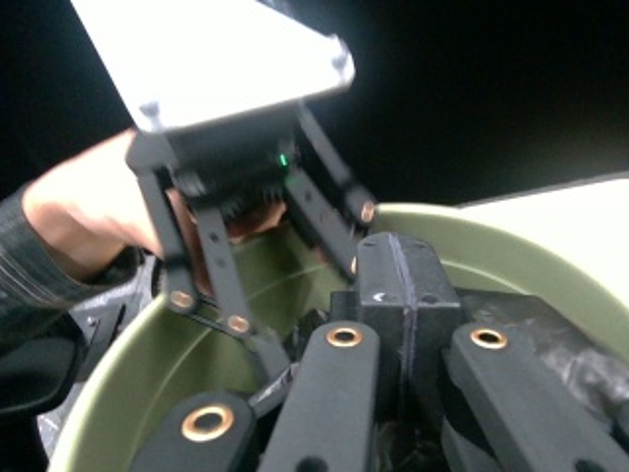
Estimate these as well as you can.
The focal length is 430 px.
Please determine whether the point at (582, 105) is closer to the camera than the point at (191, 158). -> No
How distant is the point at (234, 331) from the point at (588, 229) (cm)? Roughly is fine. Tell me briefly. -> Estimated: 46 cm.
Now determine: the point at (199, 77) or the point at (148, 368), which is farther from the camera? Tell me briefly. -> The point at (148, 368) is further away.
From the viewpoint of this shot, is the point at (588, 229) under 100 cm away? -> Yes
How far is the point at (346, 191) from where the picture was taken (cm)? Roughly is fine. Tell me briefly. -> I'd estimate 19 cm.
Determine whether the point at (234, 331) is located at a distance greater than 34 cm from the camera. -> No
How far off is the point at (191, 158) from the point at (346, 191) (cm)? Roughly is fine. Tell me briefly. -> Around 6 cm.
